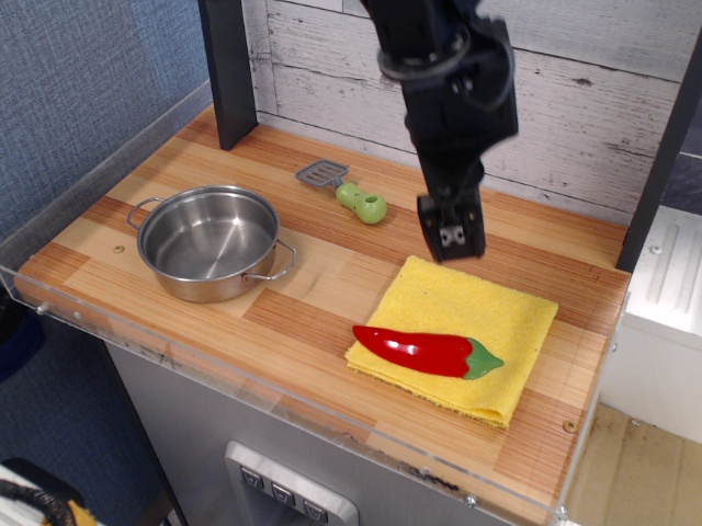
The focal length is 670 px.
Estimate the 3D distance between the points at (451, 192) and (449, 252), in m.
0.06
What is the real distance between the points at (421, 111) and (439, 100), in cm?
0.9
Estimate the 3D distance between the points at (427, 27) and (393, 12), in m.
0.01
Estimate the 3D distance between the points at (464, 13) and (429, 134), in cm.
5.8
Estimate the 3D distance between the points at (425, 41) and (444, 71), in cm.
1.5
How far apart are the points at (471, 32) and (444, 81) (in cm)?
2.4
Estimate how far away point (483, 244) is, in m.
0.33
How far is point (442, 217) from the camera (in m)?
0.30
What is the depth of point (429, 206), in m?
0.31
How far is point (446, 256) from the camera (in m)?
0.34
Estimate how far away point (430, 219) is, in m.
0.31
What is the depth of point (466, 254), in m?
0.34
